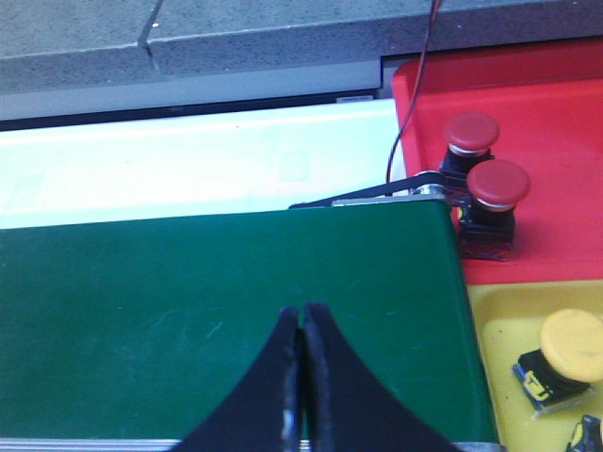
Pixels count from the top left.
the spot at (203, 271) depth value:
0.30 meters.
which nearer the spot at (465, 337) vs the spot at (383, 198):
The spot at (465, 337).
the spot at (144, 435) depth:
0.25 meters.
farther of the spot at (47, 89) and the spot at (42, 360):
The spot at (47, 89).
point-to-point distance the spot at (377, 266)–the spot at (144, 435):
0.16 meters.
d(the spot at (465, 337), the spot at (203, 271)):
0.16 meters.
